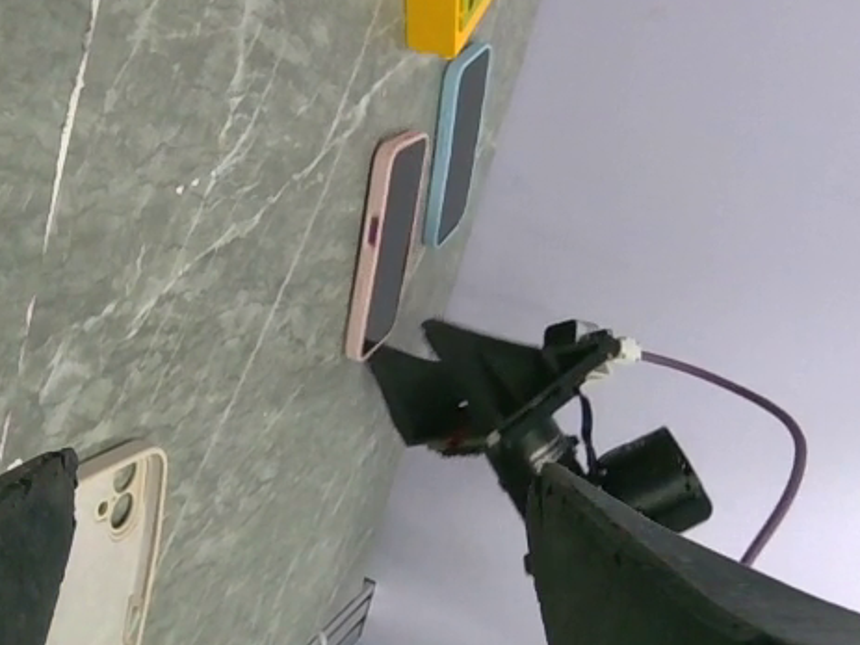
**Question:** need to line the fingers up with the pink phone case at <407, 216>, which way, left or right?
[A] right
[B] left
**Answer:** [A]

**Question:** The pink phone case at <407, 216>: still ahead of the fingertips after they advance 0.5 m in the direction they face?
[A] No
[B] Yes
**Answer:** [A]

